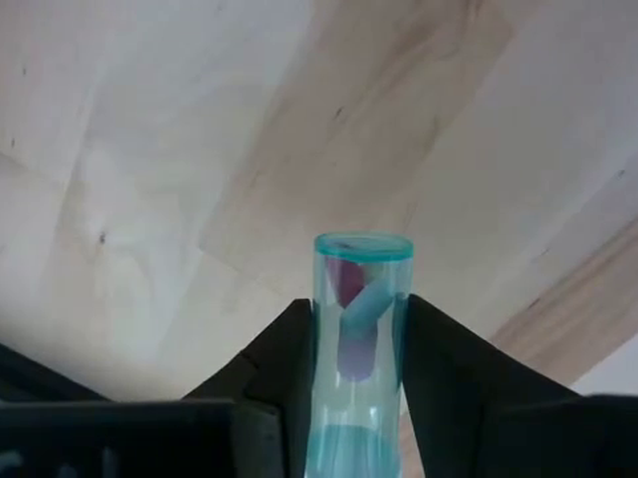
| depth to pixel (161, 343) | 15 centimeters |
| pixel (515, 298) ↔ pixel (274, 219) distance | 8 centimeters |
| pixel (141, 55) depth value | 11 centimeters |
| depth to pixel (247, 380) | 6 centimeters |
